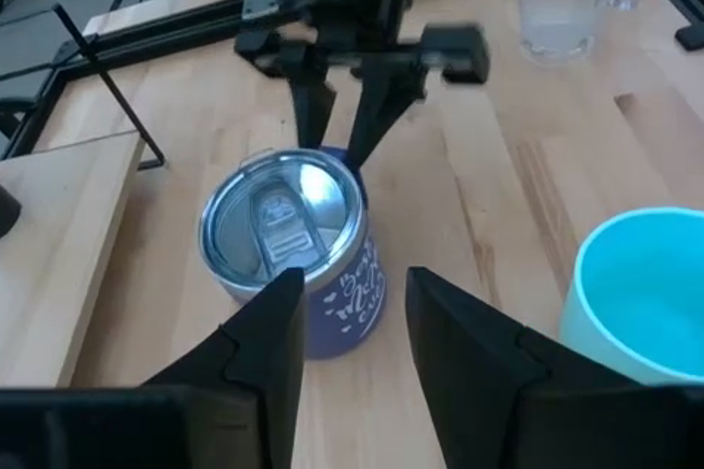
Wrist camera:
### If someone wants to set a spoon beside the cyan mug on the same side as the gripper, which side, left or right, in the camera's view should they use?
left

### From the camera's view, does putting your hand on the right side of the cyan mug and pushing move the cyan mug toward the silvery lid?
yes

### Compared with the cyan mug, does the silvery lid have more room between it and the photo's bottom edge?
yes

